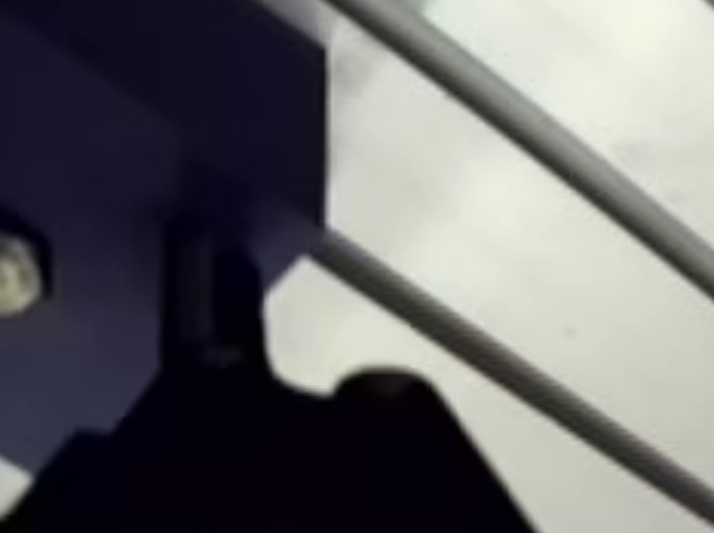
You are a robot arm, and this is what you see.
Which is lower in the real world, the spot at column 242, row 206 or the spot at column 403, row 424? the spot at column 242, row 206
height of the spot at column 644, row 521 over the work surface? about 0 mm
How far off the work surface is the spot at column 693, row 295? about 0 mm
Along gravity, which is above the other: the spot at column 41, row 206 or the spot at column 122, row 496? the spot at column 122, row 496
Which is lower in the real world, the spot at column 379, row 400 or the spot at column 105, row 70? the spot at column 105, row 70
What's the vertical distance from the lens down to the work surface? about 222 mm
